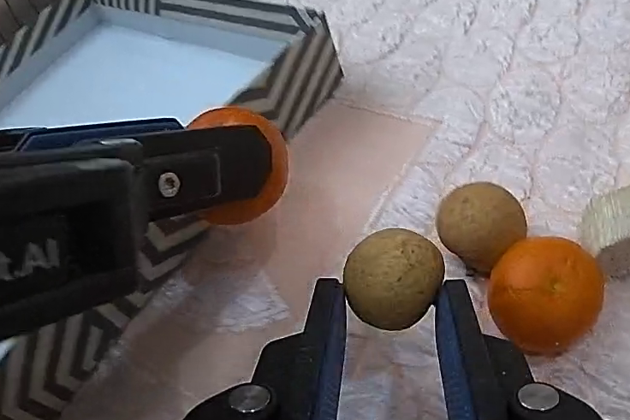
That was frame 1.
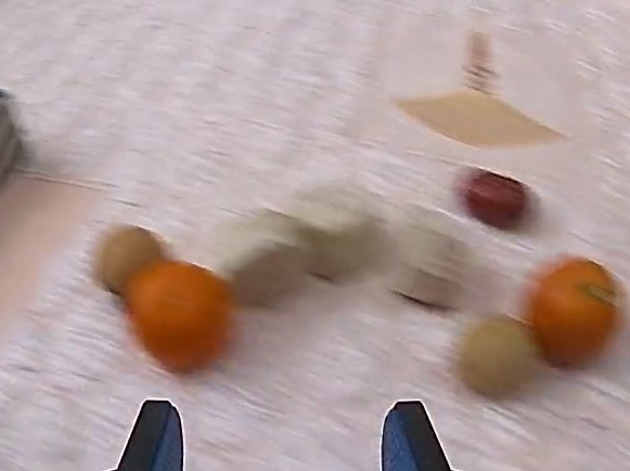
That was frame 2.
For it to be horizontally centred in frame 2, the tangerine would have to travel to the right.
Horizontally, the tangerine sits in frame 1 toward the right.
